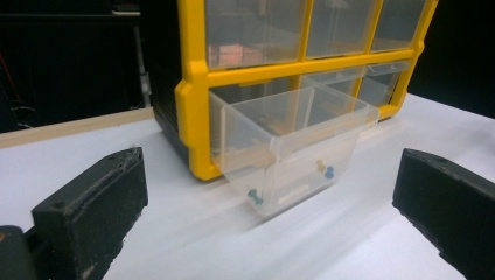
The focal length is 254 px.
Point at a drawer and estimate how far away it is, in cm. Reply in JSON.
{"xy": [292, 145], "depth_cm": 17.5}
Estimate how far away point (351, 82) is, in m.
0.359
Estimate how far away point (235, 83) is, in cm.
24.9
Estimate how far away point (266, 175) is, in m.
0.195
